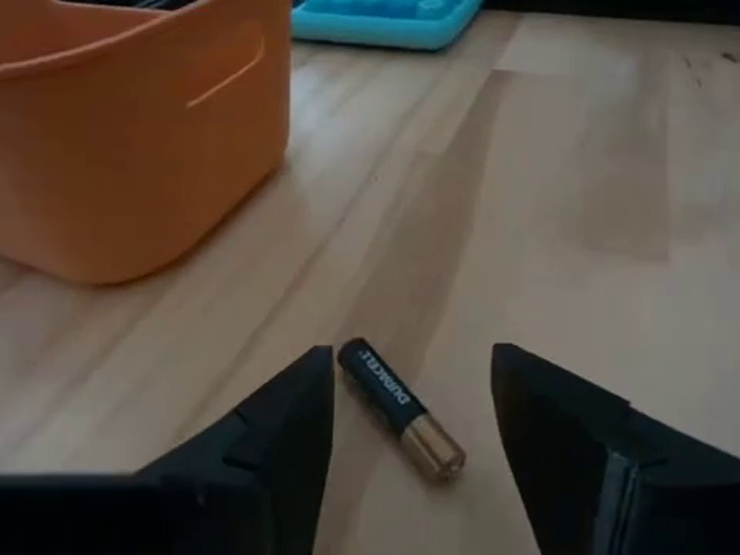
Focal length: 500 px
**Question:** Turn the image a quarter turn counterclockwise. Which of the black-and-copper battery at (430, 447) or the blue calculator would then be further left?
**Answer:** The blue calculator

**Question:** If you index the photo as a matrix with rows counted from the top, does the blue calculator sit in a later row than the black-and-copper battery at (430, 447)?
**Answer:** No

